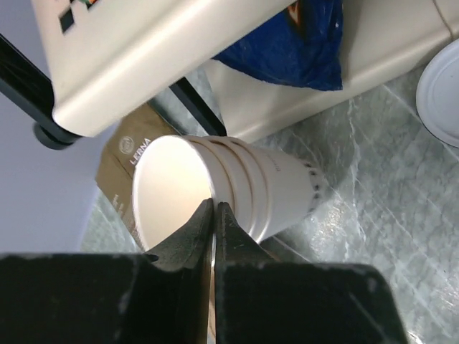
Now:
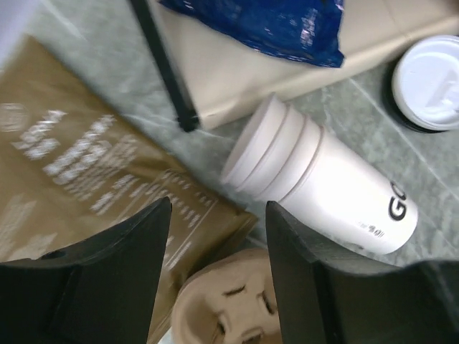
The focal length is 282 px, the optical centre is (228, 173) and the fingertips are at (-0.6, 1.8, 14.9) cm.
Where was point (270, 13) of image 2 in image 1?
[265, 53]
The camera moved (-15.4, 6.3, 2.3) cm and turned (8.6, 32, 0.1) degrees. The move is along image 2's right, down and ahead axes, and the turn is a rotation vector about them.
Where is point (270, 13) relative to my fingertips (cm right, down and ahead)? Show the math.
In image 1: (265, 53)
Lens distortion: small
Corrected for the turn = (265, 53) rotated by (-8.6, -32, -0.1) degrees = (101, 93)
Shift in x = 101 − 270 = -169 px
Pixels from centre = 101 − 228 = -127 px
Depth = (focal length × move right − pixels from centre × move ahead) ÷ shift = (282 × (-15.4) − (-127) × 2.3) ÷ (-169) = (-4342.8 − (-292.1)) ÷ (-169) = -4050.7 ÷ (-169) = 24.0 cm
Right of the camera ≈ 3.6 cm
Down from the camera ≈ -13.9 cm
From the fingertips = (right, down, depth) − fingertips = (3.6, -13.9, 24.0) − (-0.6, 1.8, 14.9) = (4.2, -15.7, 9.1) cm
Would closing now pinch that exact spot? no
